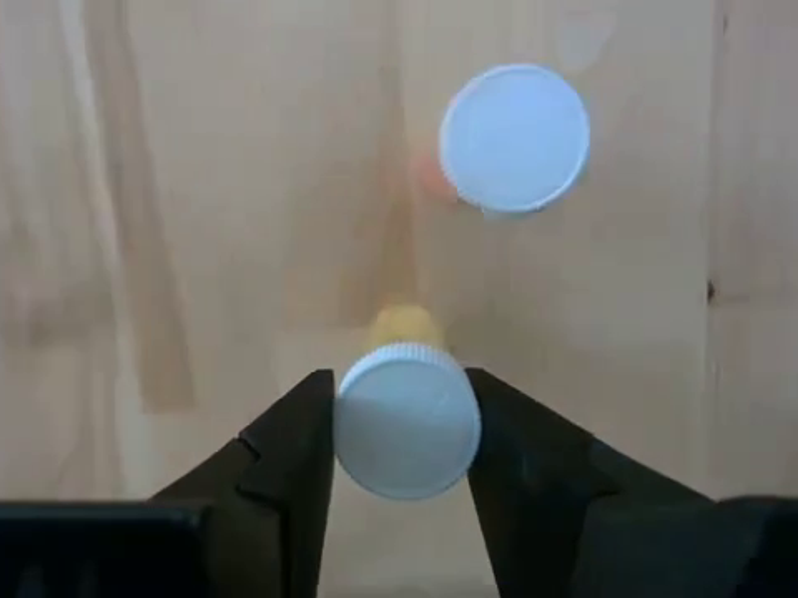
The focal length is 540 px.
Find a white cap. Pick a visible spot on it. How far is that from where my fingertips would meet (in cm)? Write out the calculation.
Where the fingertips would meet: at (404, 397), depth ≈ 11.0 cm
White cap: at (408, 409), depth ≈ 9.2 cm
Forward = object depth - fingertip depth = 9.2 - 11.0 = -1.8 cm
Right of the fingertips ≈ -0.1 cm
Down from the fingertips ≈ -0.1 cm
Distance = √(forward² + right² + down²) = √((-1.8)² + (-0.1)² + (-0.1)²) = 1.8 cm
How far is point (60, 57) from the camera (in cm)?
15.6
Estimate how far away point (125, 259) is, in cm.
16.7
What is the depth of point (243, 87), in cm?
15.8
